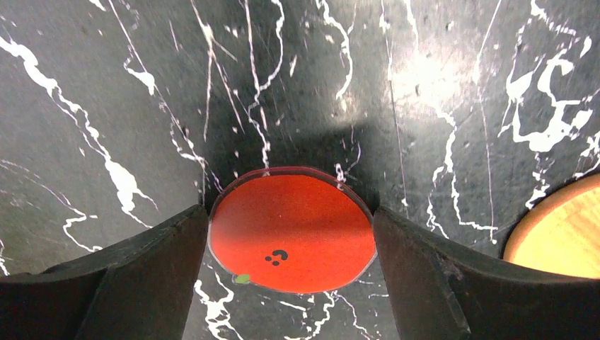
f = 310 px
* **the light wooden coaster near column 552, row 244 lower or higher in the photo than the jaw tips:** lower
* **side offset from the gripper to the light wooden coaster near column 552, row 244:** 0.13 meters to the right
